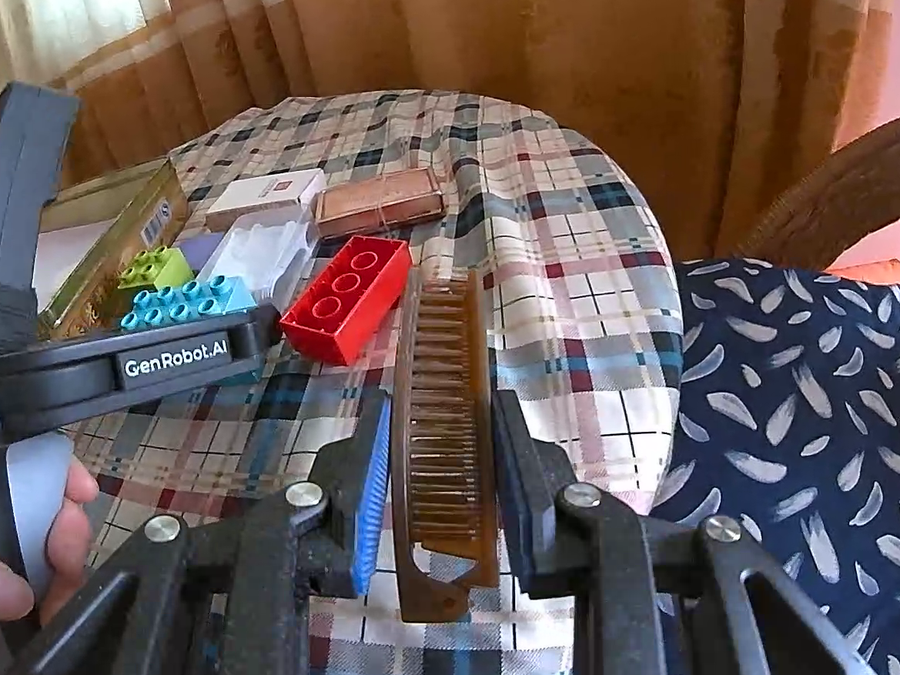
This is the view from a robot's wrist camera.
Operator: Need the red brick at x=348, y=307's length. A rough figure will do.
Robot: 7 centimetres.
Operator: If you measured from the camera, would the brown comb at x=444, y=422 or the red brick at x=348, y=307 be closer?
Robot: The brown comb.
Operator: I'm wondering how far the brown comb at x=444, y=422 is from the red brick at x=348, y=307. A rough figure will do.
Robot: 10 centimetres.
